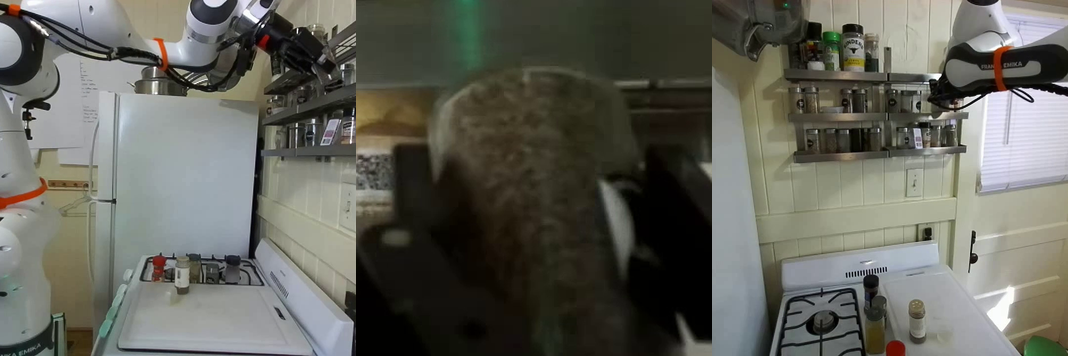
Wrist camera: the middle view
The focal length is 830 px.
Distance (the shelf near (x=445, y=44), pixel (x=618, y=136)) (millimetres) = 61
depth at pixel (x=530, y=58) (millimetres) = 206
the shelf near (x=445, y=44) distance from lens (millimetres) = 207
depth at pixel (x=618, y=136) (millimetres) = 167
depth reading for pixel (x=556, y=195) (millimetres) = 155
